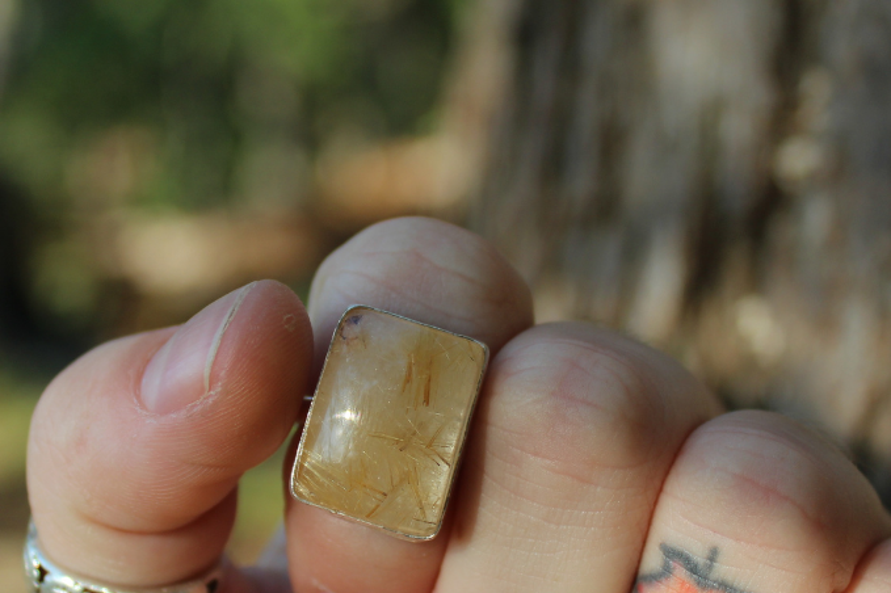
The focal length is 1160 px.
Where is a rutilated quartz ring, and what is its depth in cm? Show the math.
Pixel: (387, 423)
Edges: (361, 522), (414, 320)
Apparent size = sqrt((414 - 361)^2 + (522 - 320)^2) = 209 px
Actual size ≈ 2.0 cm
Depth = focal length * actual size / apparent size = 1160 * 2.0 / 209 = 11.1 cm
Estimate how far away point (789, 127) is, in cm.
16.4
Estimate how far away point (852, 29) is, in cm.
15.6
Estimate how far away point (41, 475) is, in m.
0.120
